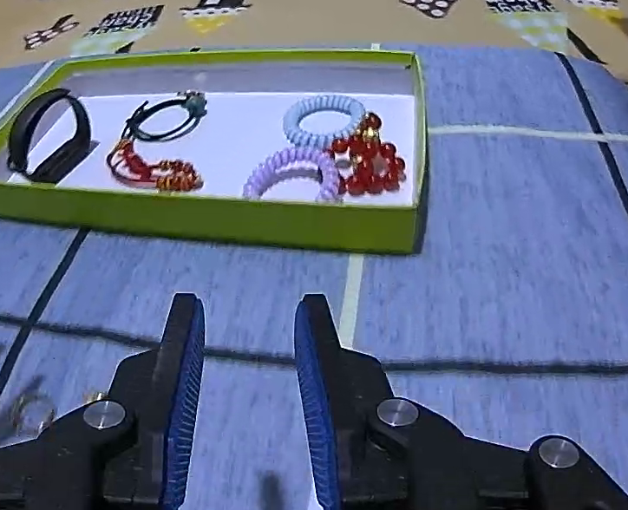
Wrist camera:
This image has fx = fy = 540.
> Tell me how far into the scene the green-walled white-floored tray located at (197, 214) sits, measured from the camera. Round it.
0.26 m.
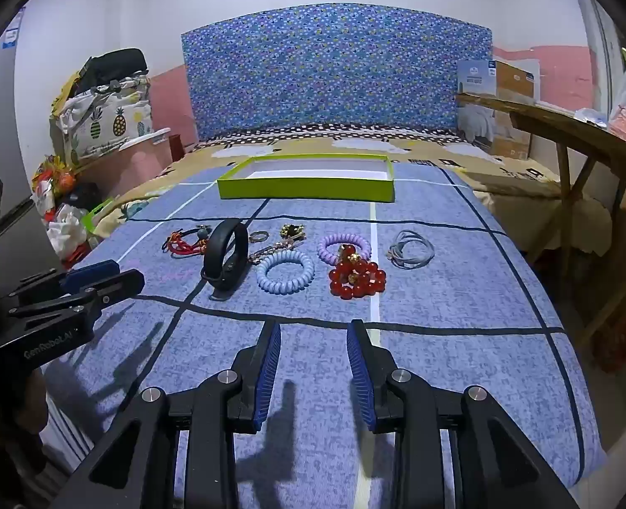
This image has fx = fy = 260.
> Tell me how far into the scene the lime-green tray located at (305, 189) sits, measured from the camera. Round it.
0.37 m.
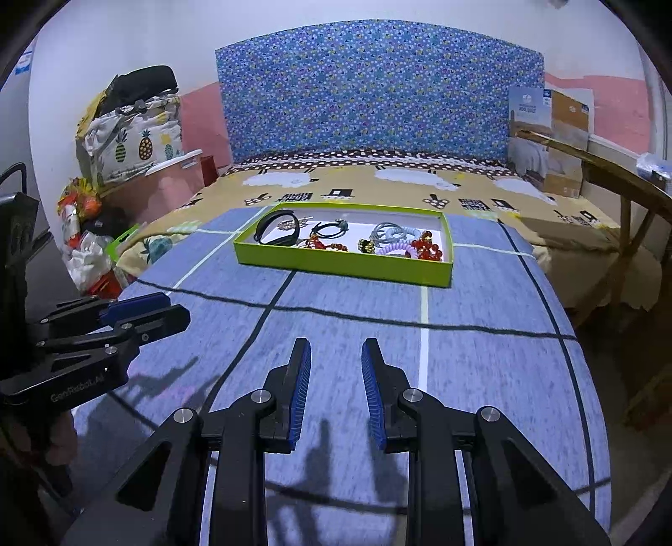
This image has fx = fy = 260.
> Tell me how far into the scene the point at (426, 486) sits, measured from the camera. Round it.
0.04 m.
